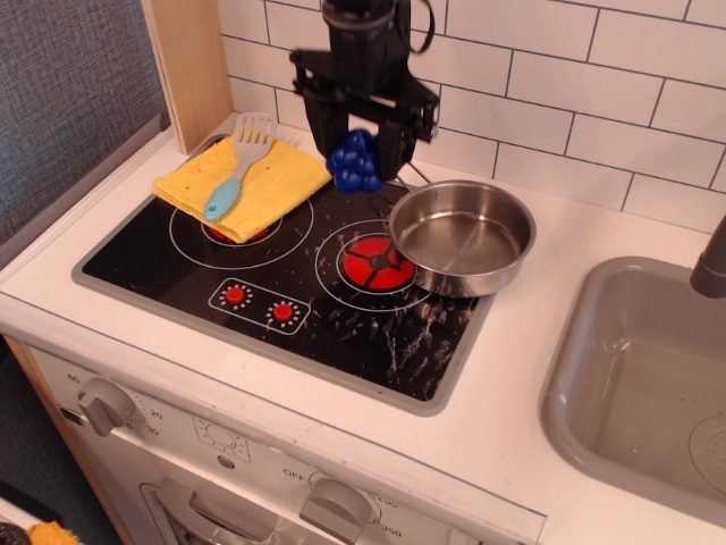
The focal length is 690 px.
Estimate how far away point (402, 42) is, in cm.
41.0
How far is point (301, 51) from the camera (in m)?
0.433
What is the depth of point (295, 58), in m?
0.429
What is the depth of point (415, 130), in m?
0.414
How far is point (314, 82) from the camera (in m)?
0.434
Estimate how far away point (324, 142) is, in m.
0.457
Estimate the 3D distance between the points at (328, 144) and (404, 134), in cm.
6.6
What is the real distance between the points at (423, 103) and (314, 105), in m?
0.076
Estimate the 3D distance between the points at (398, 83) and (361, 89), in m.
0.023
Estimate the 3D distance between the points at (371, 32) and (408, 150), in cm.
9.7
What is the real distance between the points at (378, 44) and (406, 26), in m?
0.032
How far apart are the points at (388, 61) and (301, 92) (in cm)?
7.1
